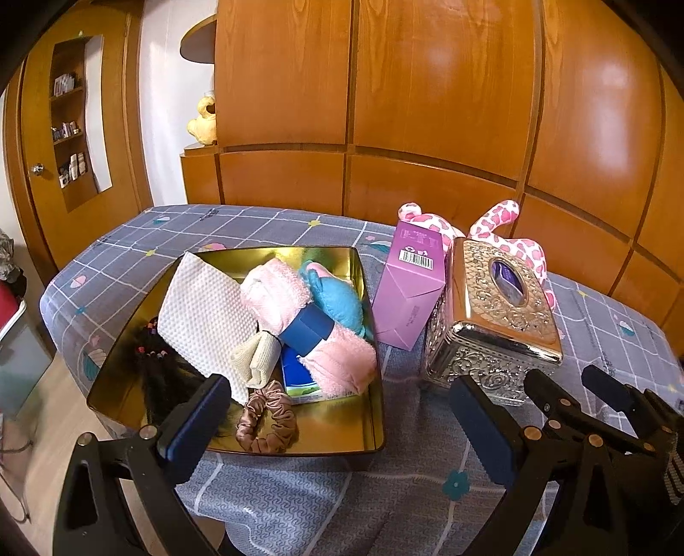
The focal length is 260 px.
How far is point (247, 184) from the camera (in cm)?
64.3
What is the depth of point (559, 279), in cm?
44.4
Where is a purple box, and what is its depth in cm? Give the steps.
Location: (411, 282)
Opposite edges: (381, 278), (439, 296)
Size in the image = sqrt((439 - 381)**2 + (296 - 278)**2) = 61 px
Physical size ~ 5.8 cm
Depth = focal length * physical size / size in the image = 260 * 5.8 / 61 = 24.7 cm
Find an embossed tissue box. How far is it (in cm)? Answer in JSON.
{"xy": [492, 329], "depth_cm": 17.7}
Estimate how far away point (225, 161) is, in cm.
61.9
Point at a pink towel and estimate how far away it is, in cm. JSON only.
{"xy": [274, 292], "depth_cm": 19.1}
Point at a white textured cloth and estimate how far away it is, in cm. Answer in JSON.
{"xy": [255, 358], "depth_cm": 20.1}
